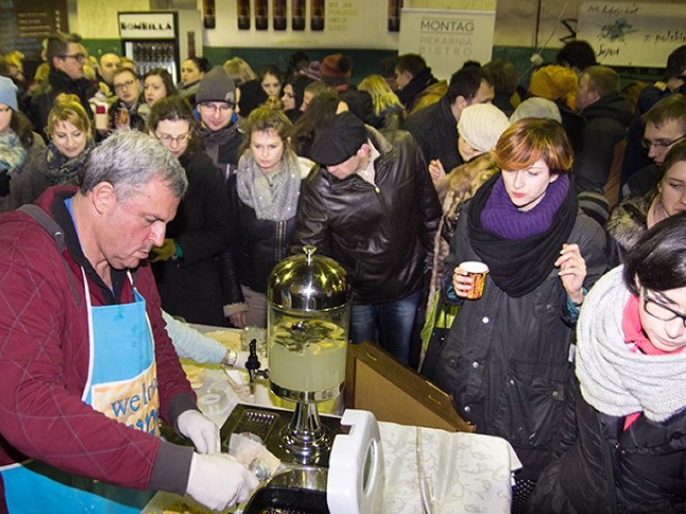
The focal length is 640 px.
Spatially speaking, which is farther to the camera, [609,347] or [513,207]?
[513,207]

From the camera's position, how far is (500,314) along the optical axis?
2189mm

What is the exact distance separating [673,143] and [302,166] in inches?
70.1

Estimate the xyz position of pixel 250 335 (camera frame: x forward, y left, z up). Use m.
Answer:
(2.47, 0.36, -0.31)

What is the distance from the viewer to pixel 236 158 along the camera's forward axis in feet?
11.3

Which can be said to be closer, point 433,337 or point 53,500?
point 53,500

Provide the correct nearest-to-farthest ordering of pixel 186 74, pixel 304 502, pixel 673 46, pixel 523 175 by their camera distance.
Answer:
1. pixel 304 502
2. pixel 523 175
3. pixel 186 74
4. pixel 673 46

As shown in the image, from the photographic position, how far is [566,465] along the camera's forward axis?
1700 mm

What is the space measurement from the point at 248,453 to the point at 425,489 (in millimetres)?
486

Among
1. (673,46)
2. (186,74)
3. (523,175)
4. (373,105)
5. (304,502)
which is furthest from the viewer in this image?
(673,46)

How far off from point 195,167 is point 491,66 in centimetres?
258

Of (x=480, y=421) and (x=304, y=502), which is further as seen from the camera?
(x=480, y=421)

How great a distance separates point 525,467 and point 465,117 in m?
1.67

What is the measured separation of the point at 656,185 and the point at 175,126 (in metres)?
2.16

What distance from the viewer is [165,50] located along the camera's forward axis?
23.6 feet

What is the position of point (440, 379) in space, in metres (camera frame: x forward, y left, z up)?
(2.32, -0.35, -0.44)

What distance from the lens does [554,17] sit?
7260 millimetres

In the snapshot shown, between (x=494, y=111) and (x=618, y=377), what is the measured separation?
187 cm

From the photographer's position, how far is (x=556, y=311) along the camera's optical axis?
2.16 metres

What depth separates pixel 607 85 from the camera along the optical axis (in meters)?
4.69

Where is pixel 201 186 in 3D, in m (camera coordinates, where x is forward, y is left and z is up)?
(3.18, 0.71, 0.35)

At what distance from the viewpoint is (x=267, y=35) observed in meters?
8.05

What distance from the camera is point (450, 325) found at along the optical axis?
2383 millimetres
